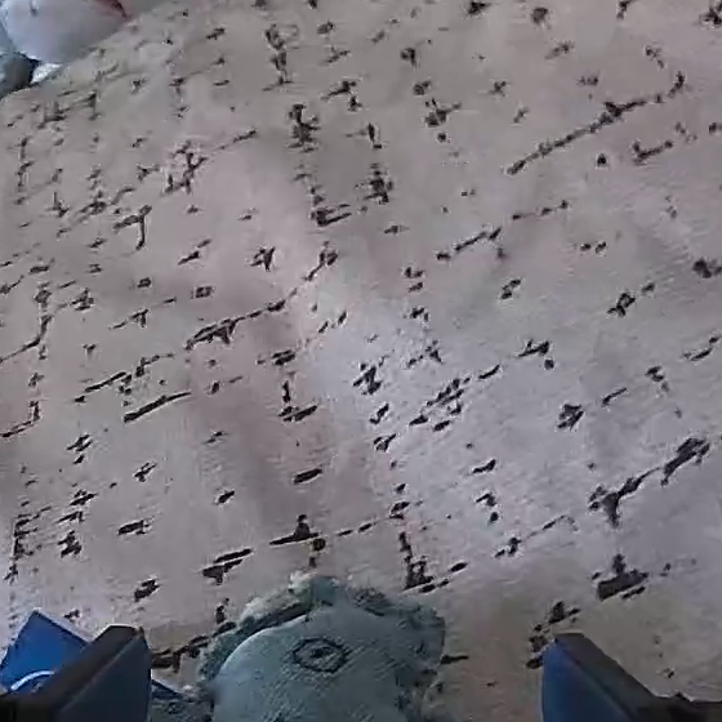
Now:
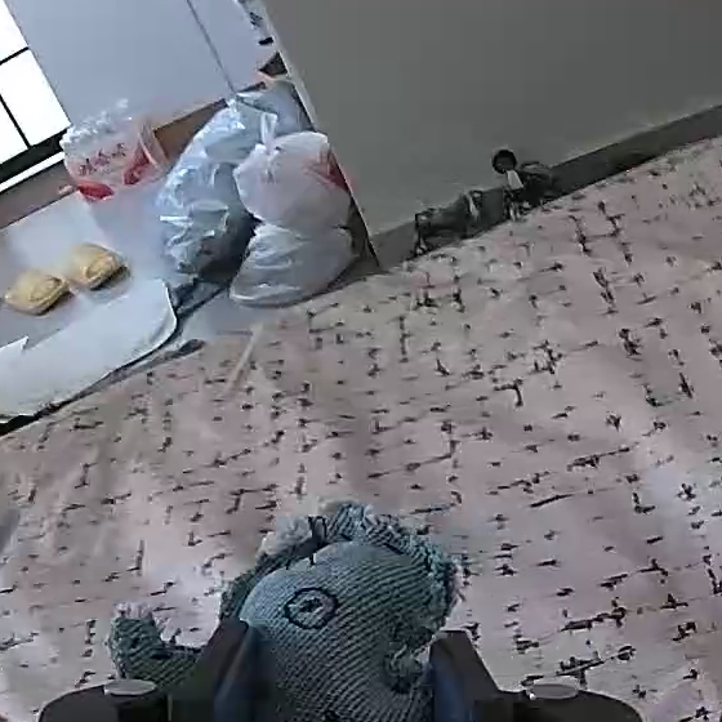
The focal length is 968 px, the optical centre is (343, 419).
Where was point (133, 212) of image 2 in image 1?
out of view
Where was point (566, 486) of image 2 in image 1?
[180, 380]
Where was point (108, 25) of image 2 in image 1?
out of view
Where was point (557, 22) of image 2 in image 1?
out of view
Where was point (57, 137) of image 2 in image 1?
out of view
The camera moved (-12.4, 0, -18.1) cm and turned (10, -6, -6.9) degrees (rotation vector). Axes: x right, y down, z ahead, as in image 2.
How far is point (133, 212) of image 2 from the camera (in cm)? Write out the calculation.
Match in image 1: out of view, so can't triangulate
Estimated depth ≈ 241.4 cm
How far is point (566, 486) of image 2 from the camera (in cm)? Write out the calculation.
Match in image 1: (180, 380)
Lens distortion: small
Corrected for the turn = (180, 380) rotated by (-10, 6, 6.9) degrees = (278, 536)
Parallax in x = 278 - 566 = -288 px
Pixels from centre = 278 - 343 = -65 px
Depth = (focal length * move right - pixels from centre * move ahead) / parallax = (968 * (-12.4) - (-65) * (-18.1)) / (-288) = (-12003.2 - 1176.5) / (-288) = -13179.7 / (-288) = 45.8 cm
